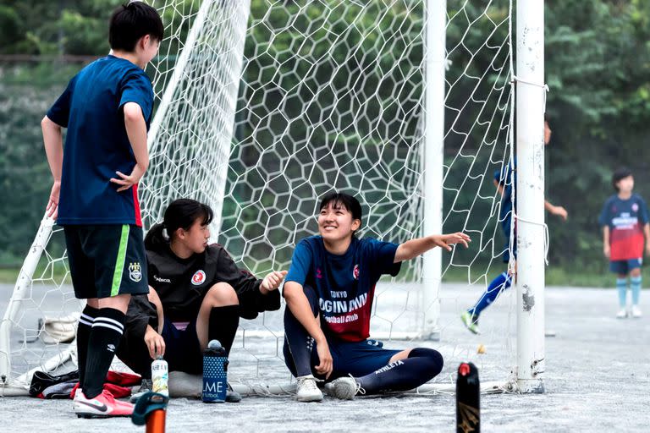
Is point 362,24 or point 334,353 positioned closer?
point 334,353

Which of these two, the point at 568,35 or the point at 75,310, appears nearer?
the point at 75,310

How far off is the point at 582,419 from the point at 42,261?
557cm

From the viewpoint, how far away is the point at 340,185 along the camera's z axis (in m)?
20.7

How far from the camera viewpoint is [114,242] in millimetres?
6965

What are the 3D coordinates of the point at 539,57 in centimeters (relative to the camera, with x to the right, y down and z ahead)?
(92, -68, 830)

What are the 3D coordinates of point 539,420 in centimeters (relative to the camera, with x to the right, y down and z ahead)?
(77, 74, 697)

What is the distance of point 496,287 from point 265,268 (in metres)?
3.91

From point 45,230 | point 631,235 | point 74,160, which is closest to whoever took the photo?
point 74,160

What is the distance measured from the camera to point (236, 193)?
71.2 feet

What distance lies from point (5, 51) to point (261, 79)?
23.1 m

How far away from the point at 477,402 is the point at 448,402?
276 centimetres

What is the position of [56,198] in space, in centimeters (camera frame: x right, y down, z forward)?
(-108, -7, 774)

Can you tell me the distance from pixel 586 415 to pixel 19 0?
114 feet

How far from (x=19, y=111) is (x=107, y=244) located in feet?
73.8

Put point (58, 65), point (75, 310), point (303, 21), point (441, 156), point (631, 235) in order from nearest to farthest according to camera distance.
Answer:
1. point (441, 156)
2. point (75, 310)
3. point (631, 235)
4. point (303, 21)
5. point (58, 65)

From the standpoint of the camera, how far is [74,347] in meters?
10.6

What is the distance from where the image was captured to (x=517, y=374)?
27.5 ft

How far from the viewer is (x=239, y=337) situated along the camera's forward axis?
41.9ft

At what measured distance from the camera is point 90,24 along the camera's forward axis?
3684 centimetres

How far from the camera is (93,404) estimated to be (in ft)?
23.0

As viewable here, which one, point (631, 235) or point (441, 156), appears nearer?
point (441, 156)

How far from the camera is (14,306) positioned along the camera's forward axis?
8.43 metres
